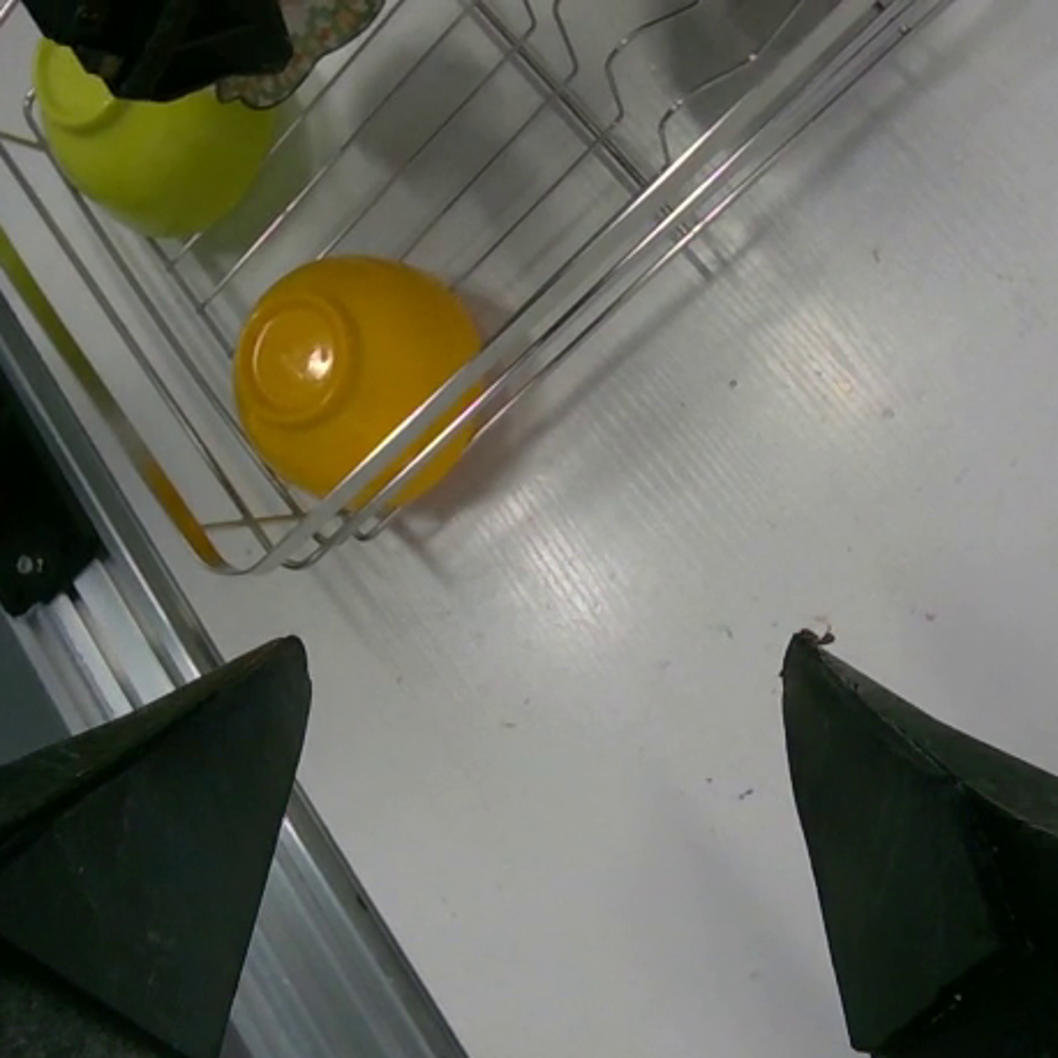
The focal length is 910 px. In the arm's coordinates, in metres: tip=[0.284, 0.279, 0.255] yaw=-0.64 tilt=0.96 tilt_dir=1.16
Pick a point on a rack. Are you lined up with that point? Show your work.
Rack: at (532, 151)
Spot straight below the gripper: (750, 620)
Gap right in the image: about -0.094 m
Gap up in the image: about 0.210 m
Image right, in the arm's axes = (cos(yaw), sin(yaw)) = (cos(-0.64), sin(-0.64)) = (0.802, -0.597)
Image up, in the arm's axes = (-sin(yaw), cos(yaw)) = (0.597, 0.802)
Move = gap right * image right + gap up * image up = -0.094 * (0.802, -0.597) + 0.210 * (0.597, 0.802) = (0.050, 0.225) m
New position = tip + move = (0.284, 0.279) + (0.050, 0.225) = (0.334, 0.504) m
Distance to move = sqrt(0.050^2 + 0.225^2) = 0.230 m
Lined up (within 0.02 m)? 0.230 >= 0.02, so no
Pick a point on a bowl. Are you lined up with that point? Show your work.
Bowl: at (167, 167)
Spot straight below the gripper: (750, 620)
Gap right in the image: about -0.244 m
Gap up in the image: about 0.201 m
Image right, in the arm's axes = (cos(yaw), sin(yaw)) = (cos(-0.64), sin(-0.64)) = (0.802, -0.597)
Image up, in the arm's axes = (-sin(yaw), cos(yaw)) = (0.597, 0.802)
Move = gap right * image right + gap up * image up = -0.244 * (0.802, -0.597) + 0.201 * (0.597, 0.802) = (-0.076, 0.307) m
New position = tip + move = (0.284, 0.279) + (-0.076, 0.307) = (0.208, 0.586) m
Distance to move = sqrt((-0.076)^2 + 0.307^2) = 0.316 m
Lined up (within 0.02 m)? 0.316 >= 0.02, so no
